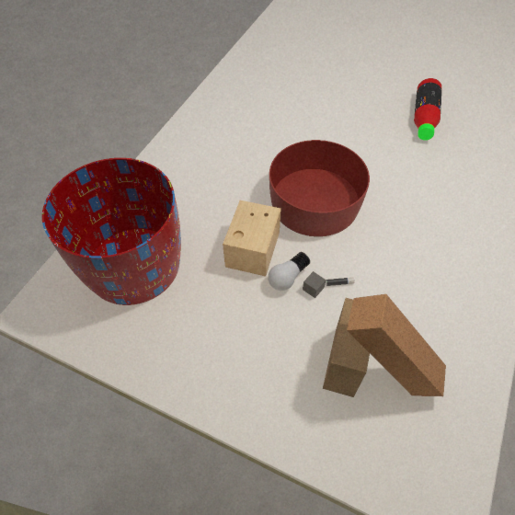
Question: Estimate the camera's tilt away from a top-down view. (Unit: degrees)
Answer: 34

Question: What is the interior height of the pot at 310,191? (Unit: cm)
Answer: 6

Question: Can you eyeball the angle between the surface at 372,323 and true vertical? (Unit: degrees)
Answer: 52

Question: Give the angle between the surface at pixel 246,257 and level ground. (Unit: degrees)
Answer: 90

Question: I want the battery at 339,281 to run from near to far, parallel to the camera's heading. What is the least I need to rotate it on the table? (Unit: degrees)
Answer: 85

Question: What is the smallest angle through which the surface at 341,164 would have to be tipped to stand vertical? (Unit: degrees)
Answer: 5

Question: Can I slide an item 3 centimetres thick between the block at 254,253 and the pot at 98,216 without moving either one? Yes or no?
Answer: Yes

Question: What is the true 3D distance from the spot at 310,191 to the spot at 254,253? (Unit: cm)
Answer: 21

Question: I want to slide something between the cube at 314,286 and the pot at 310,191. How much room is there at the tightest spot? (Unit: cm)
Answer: 8

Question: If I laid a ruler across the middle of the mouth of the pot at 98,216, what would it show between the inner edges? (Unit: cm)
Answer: 17

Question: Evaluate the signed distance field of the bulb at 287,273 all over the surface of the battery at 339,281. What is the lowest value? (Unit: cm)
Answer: 4

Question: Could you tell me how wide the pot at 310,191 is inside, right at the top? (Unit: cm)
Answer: 16

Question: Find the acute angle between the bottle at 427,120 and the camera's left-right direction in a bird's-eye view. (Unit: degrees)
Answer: 76

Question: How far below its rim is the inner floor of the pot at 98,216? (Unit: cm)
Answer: 15

